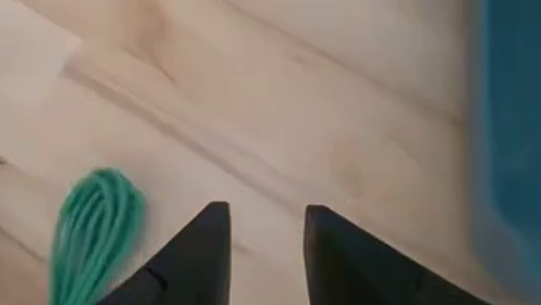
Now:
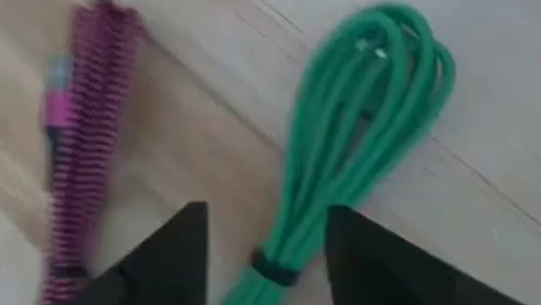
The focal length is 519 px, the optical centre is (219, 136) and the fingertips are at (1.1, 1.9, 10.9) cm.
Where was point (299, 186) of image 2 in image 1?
[57, 283]
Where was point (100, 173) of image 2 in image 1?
out of view
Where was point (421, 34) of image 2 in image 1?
[121, 181]
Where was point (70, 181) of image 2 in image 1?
out of view
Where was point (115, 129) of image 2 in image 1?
out of view
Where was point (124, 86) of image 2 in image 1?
out of view
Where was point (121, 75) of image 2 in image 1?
out of view
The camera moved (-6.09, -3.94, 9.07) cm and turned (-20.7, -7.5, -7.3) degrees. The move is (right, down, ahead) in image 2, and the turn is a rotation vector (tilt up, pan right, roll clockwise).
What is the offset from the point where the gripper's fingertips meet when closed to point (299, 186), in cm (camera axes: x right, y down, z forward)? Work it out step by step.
Same point in image 1: (57, 283)
Lens distortion: small
Corrected for the turn = (57, 283) rotated by (20.7, 7.5, 7.3) degrees = (128, 74)
Shift in x = 128 - 299 = -171 px
Pixels from centre = 128 - 219 = -91 px
Depth = (focal length * move right - pixels from centre * move ahead) / shift = (519 * (-6.09) - (-91) * 9.07) / (-171) = (-3160.71 - (-825.37)) / (-171) = -2335.34 / (-171) = 13.7 cm
Right of the camera = (x - centre x) * depth / focal length = (299 - 219) * 13.7 / 519 = 2.1 cm
Down from the camera = (y - centre y) * depth / focal length = (186 - 136) * 13.7 / 519 = 1.3 cm
From the fingertips = (right, down, depth) - fingertips = (2.1, 1.3, 13.7) - (1.1, 1.9, 10.9) = (1.0, -0.6, 2.8) cm
Between the fingers? no
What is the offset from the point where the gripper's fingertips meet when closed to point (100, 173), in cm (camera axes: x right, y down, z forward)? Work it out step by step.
Same point in image 1: out of view, so can't triangulate
Depth by eye: about 15.1 cm
Right of the camera = (x - centre x) * depth / focal length = (100 - 219) * 15.1 / 519 = -3.5 cm
Down from the camera = (y - centre y) * depth / focal length = (173 - 136) * 15.1 / 519 = 1.1 cm
From the fingertips = (right, down, depth) - fingertips = (-3.5, 1.1, 15.1) - (1.1, 1.9, 10.9) = (-4.6, -0.8, 4.2) cm
Between the fingers? no
